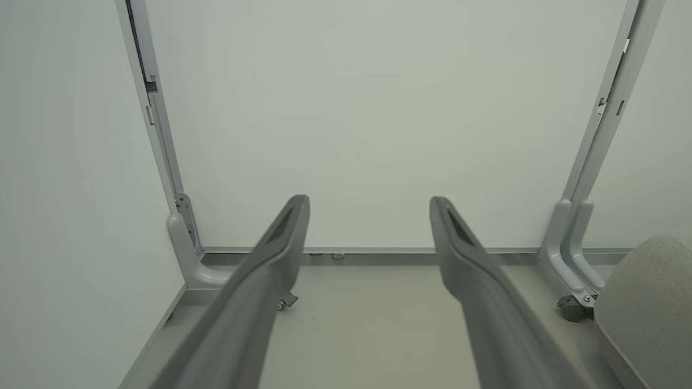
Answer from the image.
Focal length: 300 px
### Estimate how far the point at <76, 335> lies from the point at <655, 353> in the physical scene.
84.9 centimetres

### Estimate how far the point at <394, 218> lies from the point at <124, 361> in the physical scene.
59.9 centimetres

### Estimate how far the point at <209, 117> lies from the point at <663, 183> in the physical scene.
114.3 centimetres

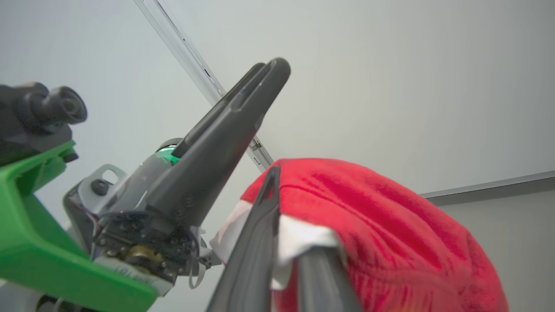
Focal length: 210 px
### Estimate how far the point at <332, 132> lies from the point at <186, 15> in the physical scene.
69.7 centimetres

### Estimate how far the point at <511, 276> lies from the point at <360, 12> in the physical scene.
71.1 centimetres

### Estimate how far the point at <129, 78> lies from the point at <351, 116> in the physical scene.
72.1 centimetres

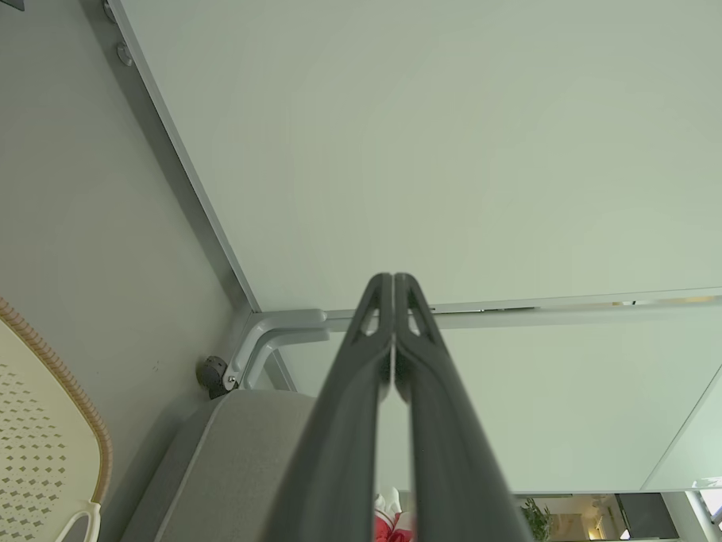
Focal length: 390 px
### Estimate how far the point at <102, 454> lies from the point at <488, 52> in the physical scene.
70.9 centimetres

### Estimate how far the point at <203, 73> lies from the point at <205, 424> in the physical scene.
57.8 centimetres

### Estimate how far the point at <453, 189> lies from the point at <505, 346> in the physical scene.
45.2 centimetres

